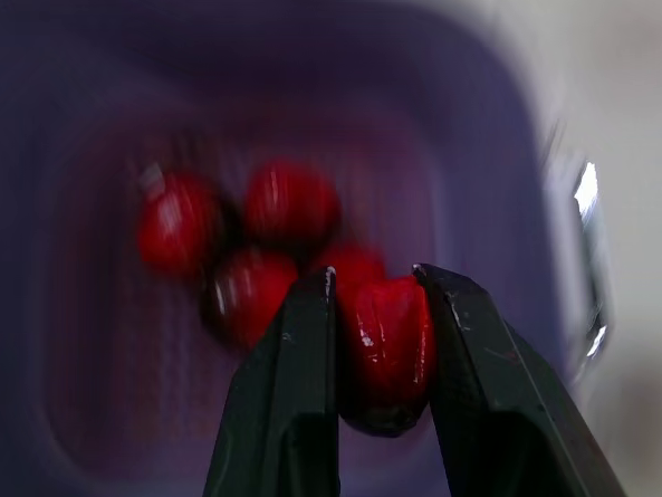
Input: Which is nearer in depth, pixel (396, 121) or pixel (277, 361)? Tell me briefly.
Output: Pixel (277, 361) is nearer.
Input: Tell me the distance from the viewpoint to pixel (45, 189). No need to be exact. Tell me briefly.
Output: It's roughly 0.14 metres from the lens.
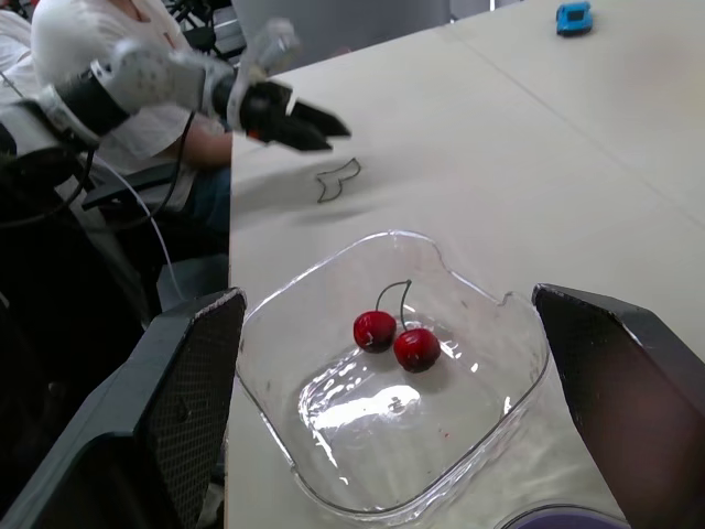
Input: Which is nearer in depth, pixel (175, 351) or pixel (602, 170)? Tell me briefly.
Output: Pixel (175, 351) is nearer.
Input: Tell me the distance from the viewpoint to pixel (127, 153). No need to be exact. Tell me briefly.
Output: It's roughly 0.91 metres from the lens.
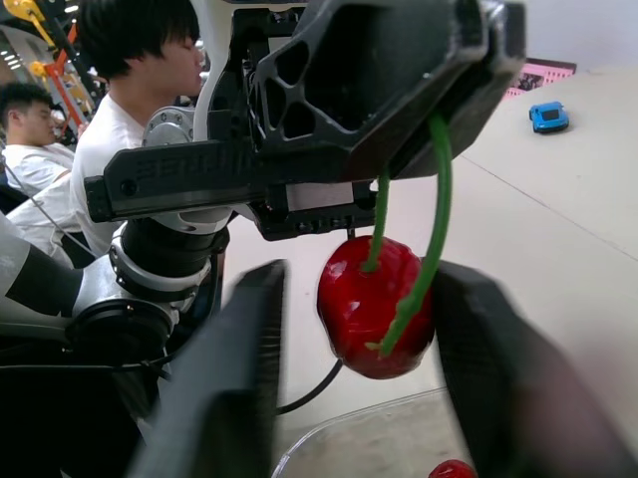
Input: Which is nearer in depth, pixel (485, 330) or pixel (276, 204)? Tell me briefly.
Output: Pixel (485, 330) is nearer.
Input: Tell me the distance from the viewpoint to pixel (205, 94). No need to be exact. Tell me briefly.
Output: It's roughly 0.12 metres from the lens.
